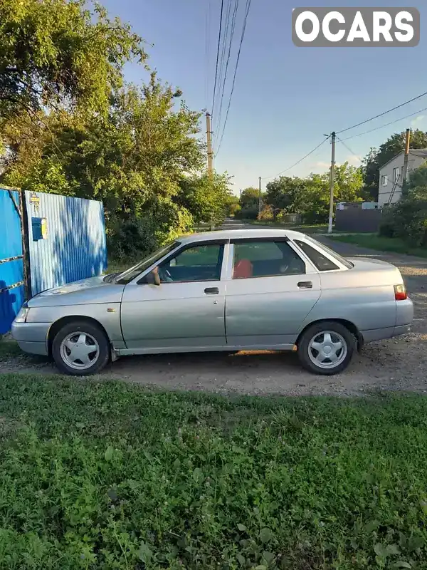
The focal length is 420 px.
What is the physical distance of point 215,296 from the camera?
15.6ft

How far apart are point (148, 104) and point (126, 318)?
1427cm

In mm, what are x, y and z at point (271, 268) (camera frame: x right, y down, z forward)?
(679, -196, 4957)

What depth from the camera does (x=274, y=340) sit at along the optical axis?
4.88 m

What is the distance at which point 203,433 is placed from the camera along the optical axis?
3.38 metres

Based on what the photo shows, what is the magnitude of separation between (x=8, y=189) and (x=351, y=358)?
575 cm

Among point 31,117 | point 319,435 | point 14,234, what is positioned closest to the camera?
point 319,435

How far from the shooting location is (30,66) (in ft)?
35.1

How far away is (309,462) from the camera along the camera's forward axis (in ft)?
9.64

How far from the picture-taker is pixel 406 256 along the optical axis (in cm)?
1691

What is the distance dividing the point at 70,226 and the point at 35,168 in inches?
278

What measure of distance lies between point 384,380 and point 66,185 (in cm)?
1330

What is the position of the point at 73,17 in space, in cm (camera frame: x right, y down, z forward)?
(-341, -651, 1032)

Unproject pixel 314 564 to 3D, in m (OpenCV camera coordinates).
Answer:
(0.53, 1.47, 2.22)

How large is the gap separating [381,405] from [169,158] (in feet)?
51.8

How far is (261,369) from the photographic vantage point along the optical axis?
5.12m

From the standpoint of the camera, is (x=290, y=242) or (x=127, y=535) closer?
(x=127, y=535)

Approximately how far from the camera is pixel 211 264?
5.02 m

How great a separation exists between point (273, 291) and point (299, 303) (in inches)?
12.6

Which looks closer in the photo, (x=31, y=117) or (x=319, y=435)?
(x=319, y=435)

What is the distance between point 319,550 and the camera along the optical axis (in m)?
2.29

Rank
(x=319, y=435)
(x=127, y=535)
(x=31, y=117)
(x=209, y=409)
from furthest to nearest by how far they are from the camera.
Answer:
(x=31, y=117) > (x=209, y=409) > (x=319, y=435) > (x=127, y=535)

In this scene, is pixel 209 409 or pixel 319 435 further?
pixel 209 409
